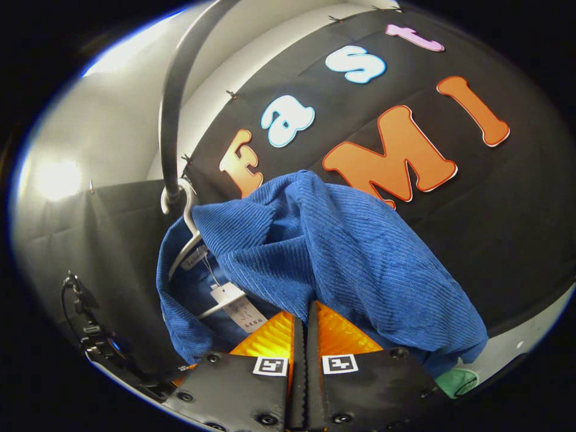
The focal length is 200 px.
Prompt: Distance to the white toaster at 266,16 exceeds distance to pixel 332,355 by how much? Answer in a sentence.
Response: This photo doesn't show any white toaster.

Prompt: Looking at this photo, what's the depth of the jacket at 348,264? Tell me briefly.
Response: 148 mm from the camera.

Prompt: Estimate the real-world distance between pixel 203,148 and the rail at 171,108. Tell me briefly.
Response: Straight line: 976 mm.

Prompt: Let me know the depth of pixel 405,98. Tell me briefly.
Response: Maybe 427 mm.

